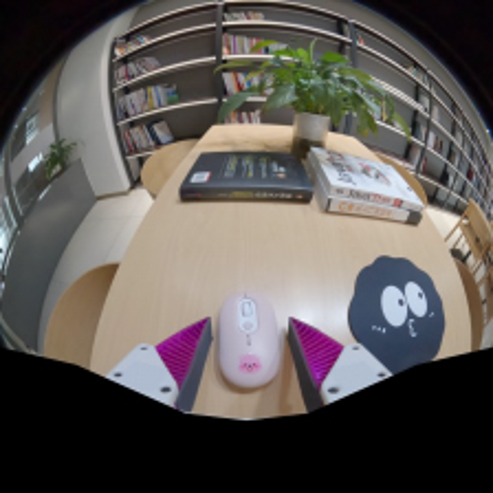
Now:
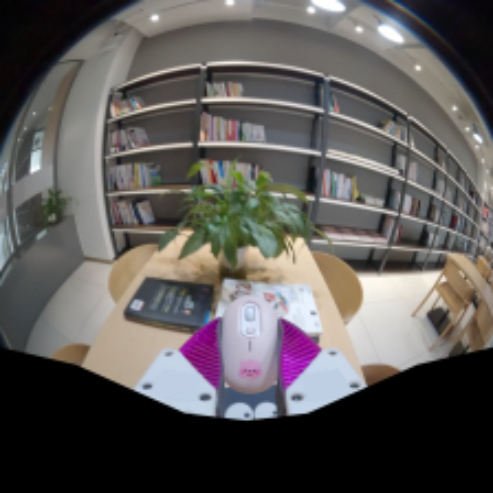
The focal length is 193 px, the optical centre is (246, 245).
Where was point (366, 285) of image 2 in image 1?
hidden
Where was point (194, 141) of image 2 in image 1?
[217, 56]
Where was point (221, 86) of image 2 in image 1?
[240, 15]
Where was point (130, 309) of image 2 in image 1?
[191, 183]
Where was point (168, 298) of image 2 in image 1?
[246, 165]
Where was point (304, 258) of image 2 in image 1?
[366, 152]
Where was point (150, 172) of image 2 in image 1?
[166, 92]
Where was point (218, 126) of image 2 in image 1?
[242, 43]
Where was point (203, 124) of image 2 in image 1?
[225, 42]
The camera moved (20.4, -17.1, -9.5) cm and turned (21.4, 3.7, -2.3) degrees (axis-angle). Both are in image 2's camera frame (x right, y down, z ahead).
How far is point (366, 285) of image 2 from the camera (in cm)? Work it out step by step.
Match in image 1: hidden, so can't triangulate
Depth ≈ 185.9 cm
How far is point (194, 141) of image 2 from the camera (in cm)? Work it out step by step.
Match in image 1: (217, 56)
Lens distortion: too large to triangulate
Depth ≈ 145.1 cm
